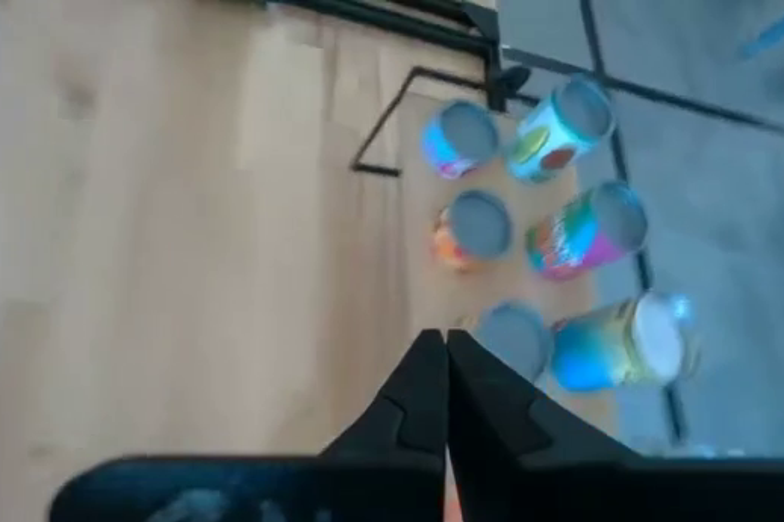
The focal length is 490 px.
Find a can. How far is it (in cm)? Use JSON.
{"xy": [595, 232], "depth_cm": 38.9}
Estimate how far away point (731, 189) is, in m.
2.346
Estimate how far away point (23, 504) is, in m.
0.384
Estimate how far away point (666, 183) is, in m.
2.190
